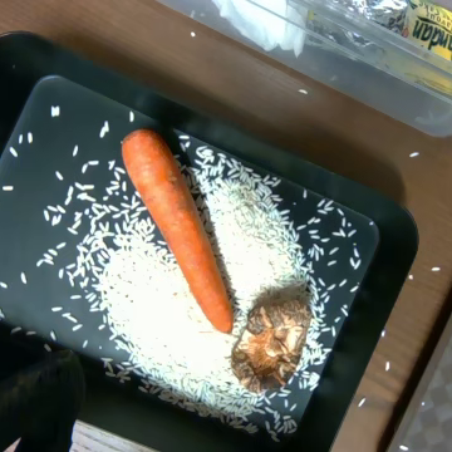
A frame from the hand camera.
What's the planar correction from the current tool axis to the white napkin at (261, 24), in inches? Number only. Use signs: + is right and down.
-0.3, -2.9
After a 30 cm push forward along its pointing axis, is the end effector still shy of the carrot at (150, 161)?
no
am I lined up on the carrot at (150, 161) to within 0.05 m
no
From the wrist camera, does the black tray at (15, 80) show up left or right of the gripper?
left
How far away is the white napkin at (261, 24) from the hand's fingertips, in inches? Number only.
8.4
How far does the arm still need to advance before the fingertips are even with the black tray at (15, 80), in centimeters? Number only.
18.8
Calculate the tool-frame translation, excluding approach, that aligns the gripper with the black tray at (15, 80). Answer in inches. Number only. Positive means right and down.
-6.2, -1.7
